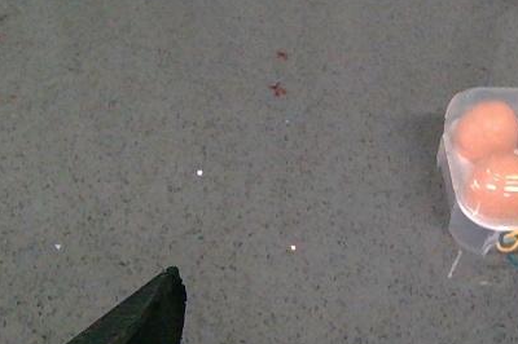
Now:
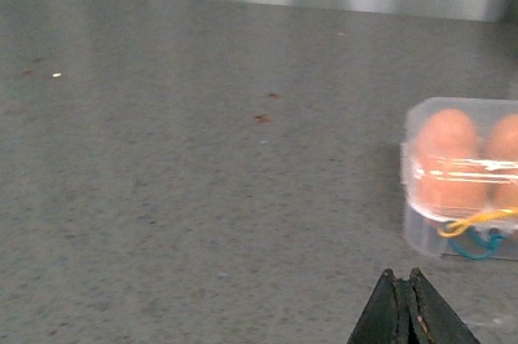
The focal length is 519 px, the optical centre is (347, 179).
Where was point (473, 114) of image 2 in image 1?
[514, 104]
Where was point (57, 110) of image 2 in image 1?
[52, 92]
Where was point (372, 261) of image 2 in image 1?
[426, 264]
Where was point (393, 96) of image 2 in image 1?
[406, 48]
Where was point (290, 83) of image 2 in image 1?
[296, 36]
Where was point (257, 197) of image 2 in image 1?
[298, 195]
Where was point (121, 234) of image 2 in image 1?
[174, 256]
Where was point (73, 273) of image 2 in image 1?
hidden
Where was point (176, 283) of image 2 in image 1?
[246, 310]
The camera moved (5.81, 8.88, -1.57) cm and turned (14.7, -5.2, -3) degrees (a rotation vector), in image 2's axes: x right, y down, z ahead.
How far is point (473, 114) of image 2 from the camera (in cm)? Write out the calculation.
In image 1: (514, 104)
Lens distortion: small
Without the rotation = (514, 104) rotated by (-14.7, 5.2, 3) degrees = (568, 248)
Shift in y = 248 − 114 = 134 px
Pixels from centre = 248 − 179 = 69 px
Depth = (focal length × move down − pixels from centre × move ahead) ÷ shift = (519 × 8.88 − 69 × (-1.57)) ÷ 134 = (4608.72 − (-108.33)) ÷ 134 = 4717.05 ÷ 134 = 35.2 cm
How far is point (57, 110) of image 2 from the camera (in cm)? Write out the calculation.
In image 1: (52, 92)
Lens distortion: small
Without the rotation = (52, 92) rotated by (-14.7, 5.2, 3) degrees = (116, 214)
Shift in y = 214 − 110 = 104 px
Pixels from centre = 214 − 179 = 35 px
Depth = (focal length × move down − pixels from centre × move ahead) ÷ shift = (519 × 8.88 − 35 × (-1.57)) ÷ 104 = (4608.72 − (-54.95)) ÷ 104 = 4663.67 ÷ 104 = 44.8 cm
